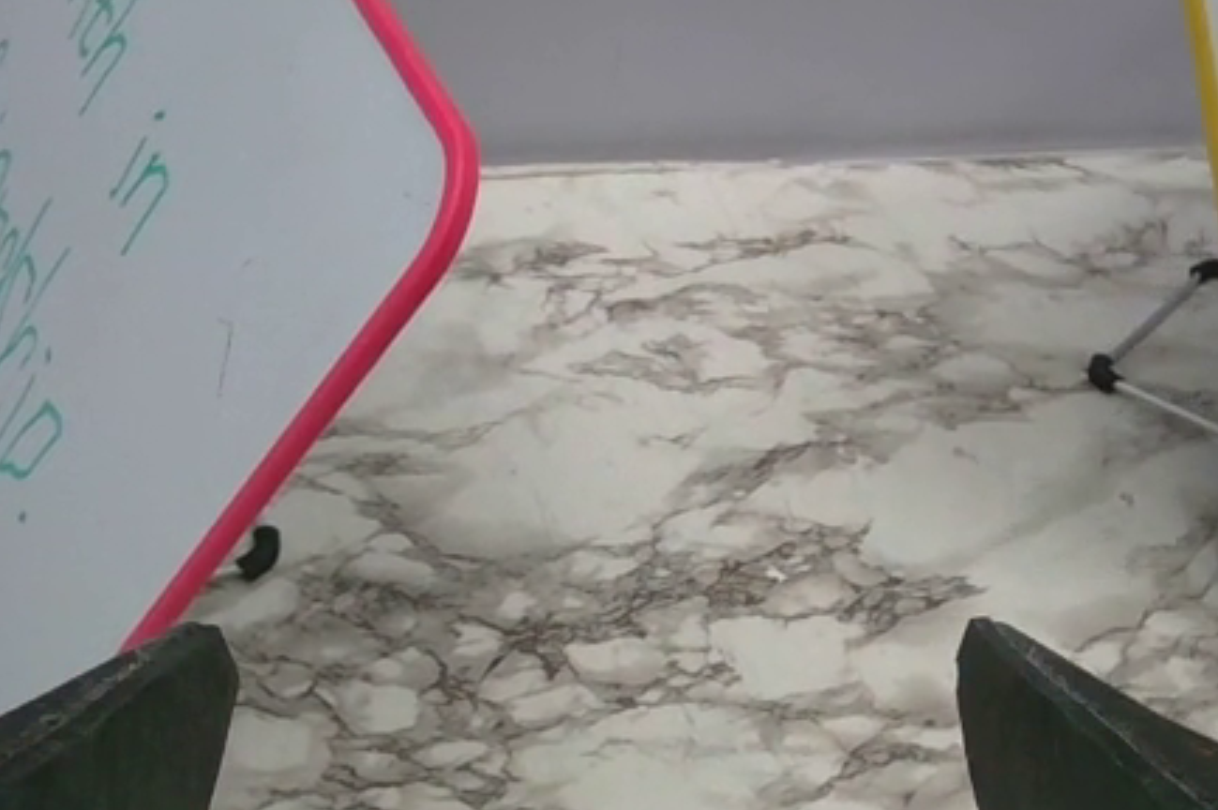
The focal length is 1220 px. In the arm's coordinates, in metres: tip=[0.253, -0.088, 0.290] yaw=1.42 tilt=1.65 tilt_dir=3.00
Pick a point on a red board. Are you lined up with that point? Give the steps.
Red board: at (234, 175)
Going straight down, the gripper lands: below the image
Error right in the image ≈ -0.094 m
Error up in the image ≈ 0.193 m
Image right, in the arm's axes = (cos(yaw), sin(yaw)) = (cos(1.42), sin(1.42)) = (0.150, 0.989)
Image up, in the arm's axes = (-sin(yaw), cos(yaw)) = (-0.989, 0.150)
Move = error right × image right + error up × image up = -0.094 × (0.150, 0.989) + 0.193 × (-0.989, 0.150) = (-0.205, -0.064) m
Target = tip + move = (0.253, -0.088) + (-0.205, -0.064) = (0.048, -0.152) m
Length of the move = √((-0.205)² + (-0.064)²) = 0.215 m
Lined up (within 0.02 m)? 0.215 ≥ 0.02, so no
